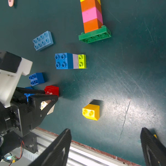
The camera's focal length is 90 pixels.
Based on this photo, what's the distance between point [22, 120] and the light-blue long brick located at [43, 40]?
Estimated: 19.7 centimeters.
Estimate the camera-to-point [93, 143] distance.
25.9 centimeters.
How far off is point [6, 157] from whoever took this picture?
Roughly 46.6 centimeters.
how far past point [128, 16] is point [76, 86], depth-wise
Looks like 9.4 centimeters.
